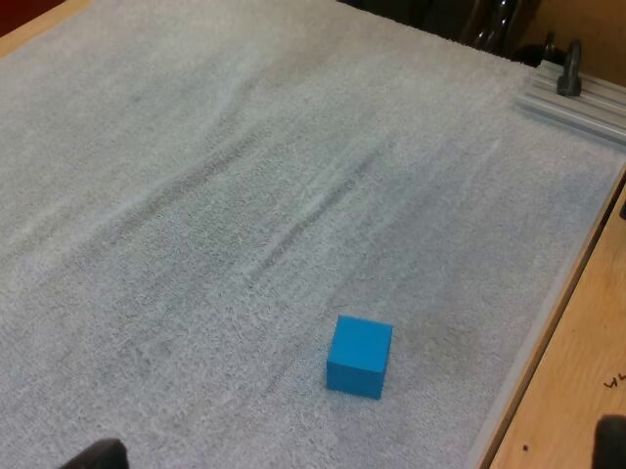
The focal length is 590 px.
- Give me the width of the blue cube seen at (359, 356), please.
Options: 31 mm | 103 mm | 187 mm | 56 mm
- 31 mm
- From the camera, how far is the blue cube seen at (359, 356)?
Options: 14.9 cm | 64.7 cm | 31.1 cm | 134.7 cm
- 31.1 cm
